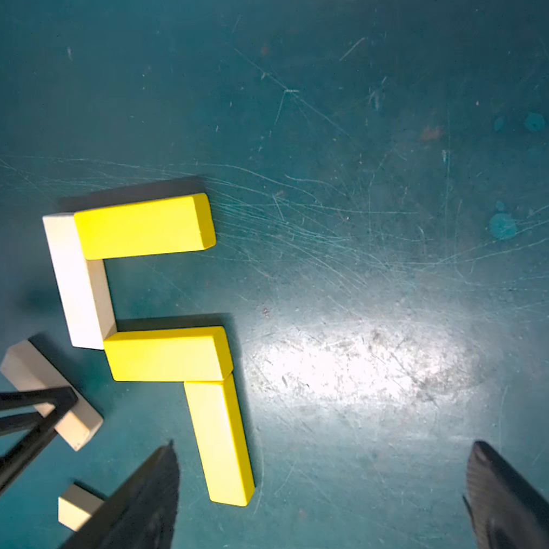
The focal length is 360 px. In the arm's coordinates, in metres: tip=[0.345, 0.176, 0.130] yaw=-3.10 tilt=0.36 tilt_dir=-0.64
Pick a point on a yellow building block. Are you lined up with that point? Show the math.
Yellow building block: pixel (155, 355)
Where the gripper would land: (374, 320)
Error right in the image ≈ -0.138 m
Error up in the image ≈ -0.032 m
Image right, in the arm's axes = (cos(yaw), sin(yaw)) = (cos(-3.10), sin(-3.10)) = (-0.999, -0.042)
Image up, in the arm's axes = (-sin(yaw), cos(yaw)) = (0.042, -0.999)
Move = error right · image right + error up · image up = -0.138 · (-0.999, -0.042) + (-0.032) · (0.042, -0.999) = (0.137, 0.038) m
New position = tip + move = (0.345, 0.176) + (0.137, 0.038) = (0.482, 0.214) m
Length of the move = √(0.137² + 0.038²) = 0.142 m
Lined up (within 0.02 m)? 0.142 ≥ 0.02, so no
